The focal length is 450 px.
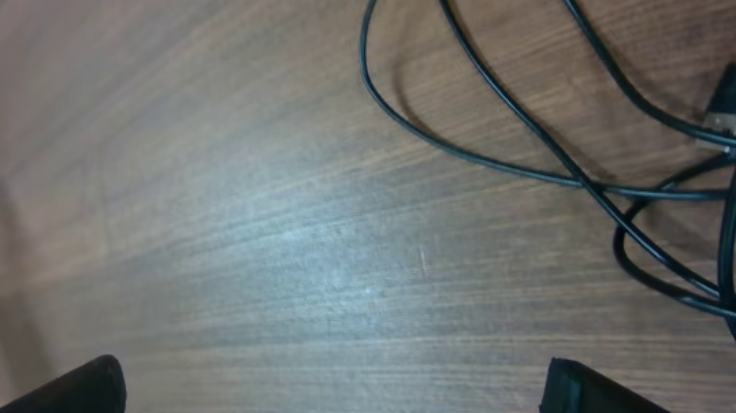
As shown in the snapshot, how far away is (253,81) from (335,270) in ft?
0.45

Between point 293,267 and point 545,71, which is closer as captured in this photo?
point 545,71

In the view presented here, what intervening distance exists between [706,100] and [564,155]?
0.158 ft

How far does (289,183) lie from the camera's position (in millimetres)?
262

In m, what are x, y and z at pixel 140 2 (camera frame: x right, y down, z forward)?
(-0.195, -0.175, 0.370)

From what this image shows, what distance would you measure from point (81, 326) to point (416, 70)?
361 millimetres

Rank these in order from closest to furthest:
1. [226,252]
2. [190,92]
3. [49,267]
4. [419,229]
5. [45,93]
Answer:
[419,229] < [226,252] < [190,92] < [49,267] < [45,93]

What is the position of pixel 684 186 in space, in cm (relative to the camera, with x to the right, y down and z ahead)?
(11.3, -0.7, 16.5)

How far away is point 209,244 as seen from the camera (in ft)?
0.96

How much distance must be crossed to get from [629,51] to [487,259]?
3.86 inches

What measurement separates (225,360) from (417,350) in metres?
0.14

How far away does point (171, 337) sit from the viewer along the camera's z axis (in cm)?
30.6

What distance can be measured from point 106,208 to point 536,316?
35.1 cm

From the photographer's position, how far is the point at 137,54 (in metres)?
0.36

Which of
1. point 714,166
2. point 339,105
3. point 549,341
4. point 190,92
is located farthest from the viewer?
point 190,92

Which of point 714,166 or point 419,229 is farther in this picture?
point 419,229

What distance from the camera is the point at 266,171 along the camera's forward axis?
27.2 centimetres

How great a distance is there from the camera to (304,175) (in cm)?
25.6

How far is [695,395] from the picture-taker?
15.7cm

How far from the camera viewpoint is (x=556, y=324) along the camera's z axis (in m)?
0.18

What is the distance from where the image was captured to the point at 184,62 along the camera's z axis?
328 mm

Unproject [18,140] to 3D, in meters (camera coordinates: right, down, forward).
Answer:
(-0.403, -0.077, 0.484)

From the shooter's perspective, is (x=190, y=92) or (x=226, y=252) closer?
(x=226, y=252)
